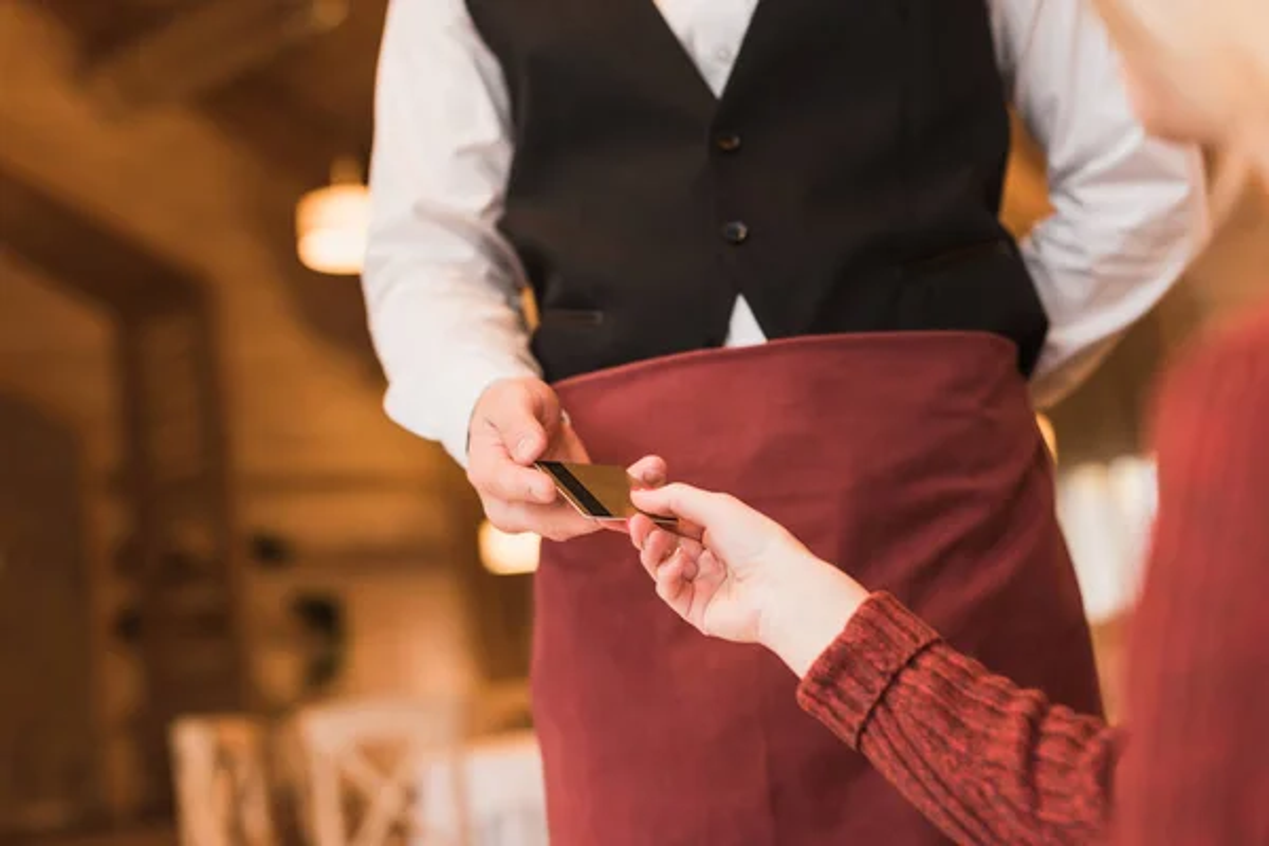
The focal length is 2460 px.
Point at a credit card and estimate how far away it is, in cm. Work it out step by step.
Location: (599, 491)
Opposite edges: (536, 462), (675, 525)
Size in pixels = sqrt((675 - 536)^2 + (525 - 462)^2) = 153 px
Real size ≈ 8.7 cm
Depth = focal length * real size / size in pixels = 2460 * 8.7 / 153 = 139.9 cm
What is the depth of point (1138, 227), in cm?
168.7
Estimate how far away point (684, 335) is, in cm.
161.2
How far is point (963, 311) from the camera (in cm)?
159.9
